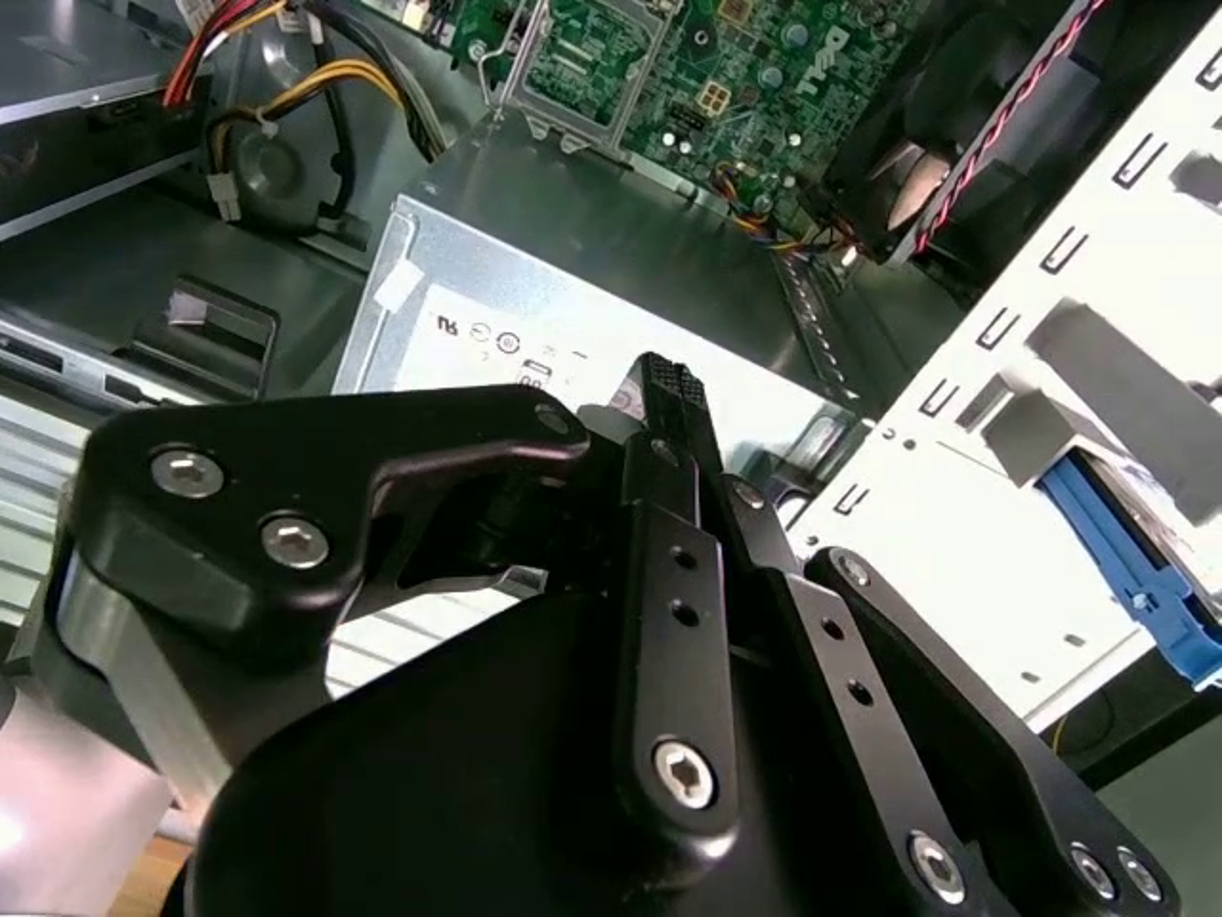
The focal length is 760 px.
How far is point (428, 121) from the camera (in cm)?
29.9
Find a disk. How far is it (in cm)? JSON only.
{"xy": [1131, 562], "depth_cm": 30.1}
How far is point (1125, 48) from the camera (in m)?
0.160
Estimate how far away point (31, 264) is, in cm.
25.4
